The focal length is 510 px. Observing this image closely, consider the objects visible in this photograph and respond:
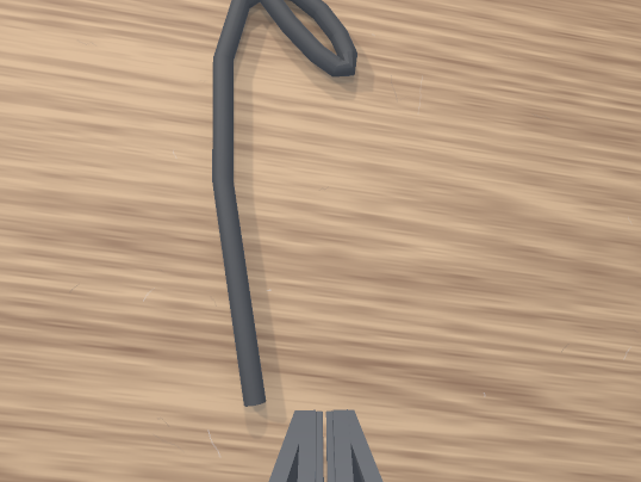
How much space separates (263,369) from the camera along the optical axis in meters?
0.154

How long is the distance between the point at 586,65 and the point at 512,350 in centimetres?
10.4

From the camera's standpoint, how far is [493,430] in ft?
0.519

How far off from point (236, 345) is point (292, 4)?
11.4 cm

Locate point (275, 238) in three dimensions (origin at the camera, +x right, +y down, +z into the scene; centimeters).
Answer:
(-1.4, -0.1, 16.0)

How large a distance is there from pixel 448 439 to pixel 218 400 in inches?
2.78

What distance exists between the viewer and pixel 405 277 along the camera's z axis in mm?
162

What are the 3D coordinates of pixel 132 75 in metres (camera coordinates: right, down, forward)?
(-0.060, -0.053, 0.163)

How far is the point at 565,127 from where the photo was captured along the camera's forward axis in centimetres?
17.5

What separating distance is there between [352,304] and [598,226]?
88 millimetres

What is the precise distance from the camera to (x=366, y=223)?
0.163m

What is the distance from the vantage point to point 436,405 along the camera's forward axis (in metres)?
0.157

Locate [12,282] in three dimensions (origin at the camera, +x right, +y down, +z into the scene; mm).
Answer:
(-90, 12, 151)

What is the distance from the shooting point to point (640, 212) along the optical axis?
6.81 inches

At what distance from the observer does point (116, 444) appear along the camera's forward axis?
0.483 ft

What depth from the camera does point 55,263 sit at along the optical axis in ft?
0.500

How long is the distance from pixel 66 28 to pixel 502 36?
0.482ft
